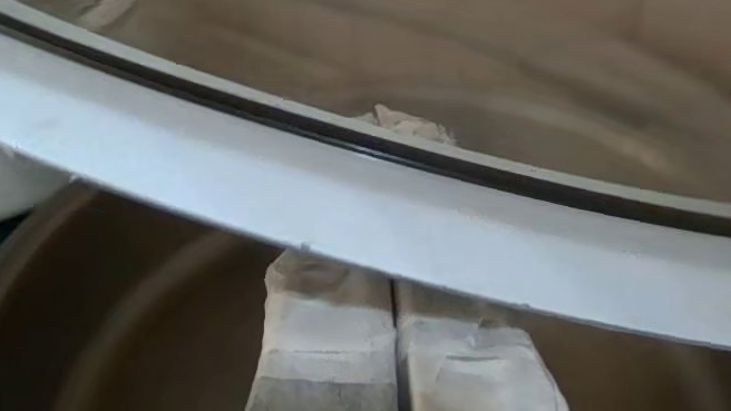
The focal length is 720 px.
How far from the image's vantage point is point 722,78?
1.222ft

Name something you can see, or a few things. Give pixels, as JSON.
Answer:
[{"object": "lid", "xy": [274, 170]}]

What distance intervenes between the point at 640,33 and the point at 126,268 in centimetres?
30.0

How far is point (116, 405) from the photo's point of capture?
12.72 inches

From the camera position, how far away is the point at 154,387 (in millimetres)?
336

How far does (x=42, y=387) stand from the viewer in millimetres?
296

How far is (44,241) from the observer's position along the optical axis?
0.299m

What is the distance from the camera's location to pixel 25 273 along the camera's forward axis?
0.955ft

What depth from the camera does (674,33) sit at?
378mm

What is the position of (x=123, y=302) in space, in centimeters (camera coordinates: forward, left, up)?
(34.4, 12.1, -4.8)

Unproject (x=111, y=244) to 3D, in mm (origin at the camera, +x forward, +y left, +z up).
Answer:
(328, 121, -19)

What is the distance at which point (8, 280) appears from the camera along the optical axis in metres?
0.283
